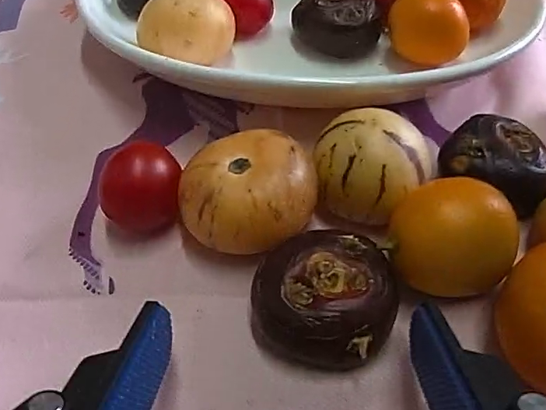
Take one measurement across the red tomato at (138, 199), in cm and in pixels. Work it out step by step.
Actual size ≈ 3.0 cm
Opposite edges: (137, 232), (142, 140)
Size in the image = √((142 − 137)² + (232 − 140)²) = 92 px
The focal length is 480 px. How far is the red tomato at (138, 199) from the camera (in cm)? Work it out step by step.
Distance = focal length × actual size ÷ size in the image = 480 × 3.0 ÷ 92 = 15.7 cm
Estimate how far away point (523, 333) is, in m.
0.11
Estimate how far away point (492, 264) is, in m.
0.12
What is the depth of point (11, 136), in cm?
19.1
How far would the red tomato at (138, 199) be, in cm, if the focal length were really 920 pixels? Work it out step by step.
Distance = focal length × actual size ÷ size in the image = 920 × 3.0 ÷ 92 = 30.0 cm
